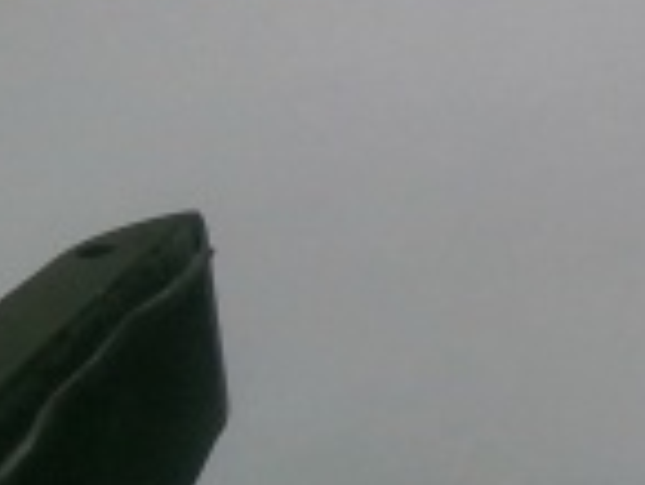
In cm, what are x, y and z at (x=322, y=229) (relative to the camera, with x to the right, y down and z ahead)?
(0.1, -0.4, 28.6)

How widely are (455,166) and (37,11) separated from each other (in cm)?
20.3

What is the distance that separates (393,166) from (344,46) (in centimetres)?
8.7

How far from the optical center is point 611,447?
21.1 cm

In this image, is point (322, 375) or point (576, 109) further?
point (576, 109)

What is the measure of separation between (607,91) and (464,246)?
10.5cm

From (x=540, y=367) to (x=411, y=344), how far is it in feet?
0.107

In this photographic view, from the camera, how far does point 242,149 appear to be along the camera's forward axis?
32.5 centimetres

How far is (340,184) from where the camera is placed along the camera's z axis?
1.000 ft

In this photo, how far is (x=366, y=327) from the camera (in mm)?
252

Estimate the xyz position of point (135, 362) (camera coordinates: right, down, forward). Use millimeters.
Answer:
(-14, 9, 84)

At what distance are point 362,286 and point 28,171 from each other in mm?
121

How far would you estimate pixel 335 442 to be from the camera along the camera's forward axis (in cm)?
22.3

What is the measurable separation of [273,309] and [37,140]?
12.1cm

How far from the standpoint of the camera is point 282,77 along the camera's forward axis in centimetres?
36.2

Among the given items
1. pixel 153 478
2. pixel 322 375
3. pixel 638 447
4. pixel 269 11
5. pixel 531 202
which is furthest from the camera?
pixel 269 11

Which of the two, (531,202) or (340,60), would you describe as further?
(340,60)

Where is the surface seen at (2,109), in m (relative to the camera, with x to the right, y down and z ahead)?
(-0.104, -0.046, 0.358)

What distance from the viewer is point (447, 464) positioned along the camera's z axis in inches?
8.42

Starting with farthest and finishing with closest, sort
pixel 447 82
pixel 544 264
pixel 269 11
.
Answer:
pixel 269 11
pixel 447 82
pixel 544 264

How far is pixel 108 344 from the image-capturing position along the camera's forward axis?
81 millimetres

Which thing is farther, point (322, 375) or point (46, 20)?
point (46, 20)

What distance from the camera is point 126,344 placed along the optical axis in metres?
0.083
